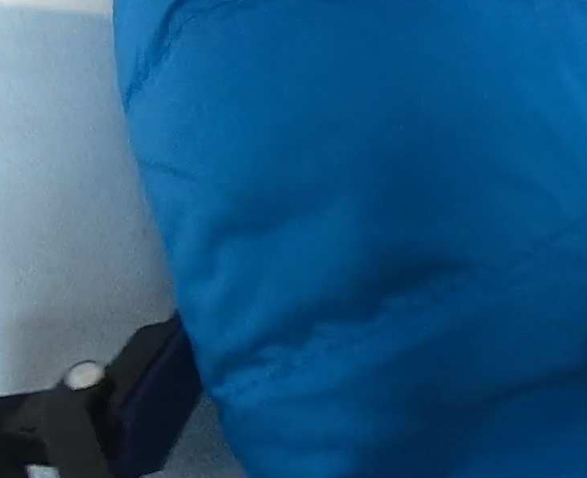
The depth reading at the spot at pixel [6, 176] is 4.1 in.
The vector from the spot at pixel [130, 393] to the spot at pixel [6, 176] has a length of 2.3 in.
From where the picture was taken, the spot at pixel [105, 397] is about 3.3 in away.
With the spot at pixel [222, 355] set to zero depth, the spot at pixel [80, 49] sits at 1.3 in.
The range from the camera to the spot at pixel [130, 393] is 3.4 in.
